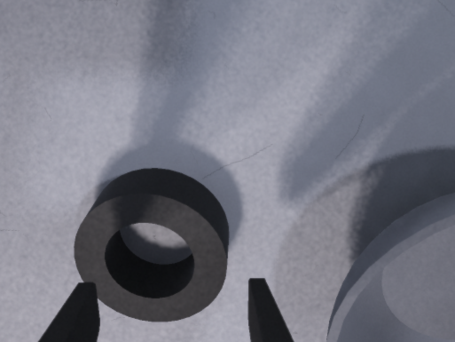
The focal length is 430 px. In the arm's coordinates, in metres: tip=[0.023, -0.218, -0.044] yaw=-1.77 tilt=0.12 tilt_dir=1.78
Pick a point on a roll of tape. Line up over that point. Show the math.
Roll of tape: at (144, 278)
Where the gripper would land: (189, 228)
Gap right in the picture ≈ -0.017 m
Gap up in the picture ≈ -0.017 m
Picture right, in the arm's axes = (cos(yaw), sin(yaw)) = (cos(-1.77), sin(-1.77)) = (-0.198, -0.980)
Picture up, in the arm's axes = (-sin(yaw), cos(yaw)) = (0.980, -0.198)
Move = gap right × picture right + gap up × picture up = -0.017 × (-0.198, -0.980) + (-0.017) × (0.980, -0.198) = (-0.013, 0.020) m
Target = tip + move = (0.023, -0.218) + (-0.013, 0.020) = (0.010, -0.198) m
Length of the move = √((-0.013)² + 0.020²) = 0.024 m
Lined up before the move (within 0.02 m)? 0.024 ≥ 0.02, so no
